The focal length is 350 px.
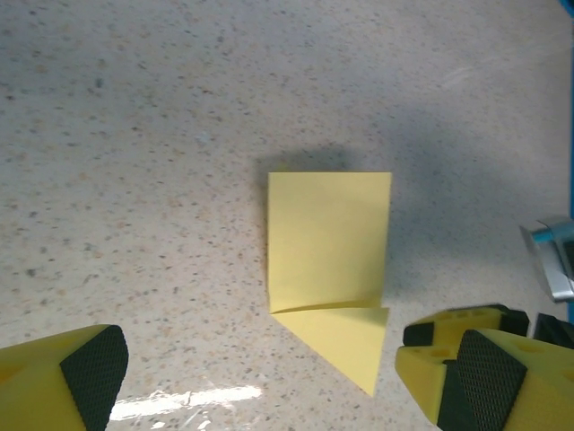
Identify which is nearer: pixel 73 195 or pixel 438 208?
pixel 73 195

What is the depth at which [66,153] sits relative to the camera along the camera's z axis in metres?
0.18

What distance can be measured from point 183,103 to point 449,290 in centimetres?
32.7

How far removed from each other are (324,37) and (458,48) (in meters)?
0.21

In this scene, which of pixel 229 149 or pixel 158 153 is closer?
pixel 158 153

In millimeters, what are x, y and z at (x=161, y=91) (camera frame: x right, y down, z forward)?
(-76, -75, 210)

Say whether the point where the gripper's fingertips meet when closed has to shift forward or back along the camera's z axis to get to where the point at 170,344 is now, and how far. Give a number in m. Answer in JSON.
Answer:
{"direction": "forward", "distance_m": 0.115}

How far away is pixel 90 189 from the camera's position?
187mm

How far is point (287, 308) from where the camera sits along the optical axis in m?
0.25

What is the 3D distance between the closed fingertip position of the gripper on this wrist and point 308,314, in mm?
166

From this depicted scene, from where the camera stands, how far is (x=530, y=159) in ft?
1.66

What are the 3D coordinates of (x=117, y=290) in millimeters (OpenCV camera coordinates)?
(-94, 42, 193)

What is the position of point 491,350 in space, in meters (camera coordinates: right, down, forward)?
(0.046, 0.030, 0.078)

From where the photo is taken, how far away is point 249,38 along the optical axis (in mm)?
246

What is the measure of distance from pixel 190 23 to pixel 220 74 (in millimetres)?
35

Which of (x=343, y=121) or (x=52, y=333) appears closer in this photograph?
(x=52, y=333)

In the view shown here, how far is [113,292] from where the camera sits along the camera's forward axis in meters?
0.19

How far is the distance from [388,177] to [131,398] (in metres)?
0.22

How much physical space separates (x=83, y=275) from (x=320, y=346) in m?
0.17

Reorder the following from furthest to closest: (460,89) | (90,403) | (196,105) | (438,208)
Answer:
(460,89)
(438,208)
(196,105)
(90,403)

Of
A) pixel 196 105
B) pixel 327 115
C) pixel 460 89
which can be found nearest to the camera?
pixel 196 105

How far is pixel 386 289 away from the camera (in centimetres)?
31.8

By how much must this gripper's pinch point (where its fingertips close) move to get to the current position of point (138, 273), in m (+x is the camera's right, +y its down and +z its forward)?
(-0.086, -0.001, 0.106)

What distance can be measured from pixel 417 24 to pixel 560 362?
1.241 ft

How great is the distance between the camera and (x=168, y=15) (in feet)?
0.70

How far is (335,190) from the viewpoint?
245 millimetres

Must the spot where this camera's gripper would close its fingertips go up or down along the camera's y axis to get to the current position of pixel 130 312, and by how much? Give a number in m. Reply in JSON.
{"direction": "down", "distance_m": 0.020}
